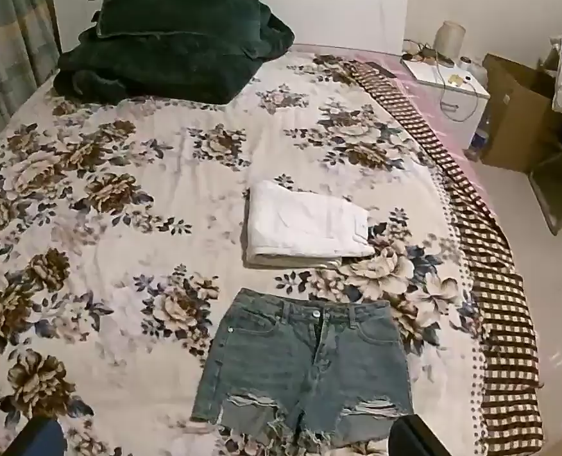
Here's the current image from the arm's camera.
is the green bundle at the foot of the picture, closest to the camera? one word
No
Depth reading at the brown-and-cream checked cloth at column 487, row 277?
It's about 0.95 m away.
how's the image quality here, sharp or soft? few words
A bit soft and grainy
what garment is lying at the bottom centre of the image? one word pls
Shorts
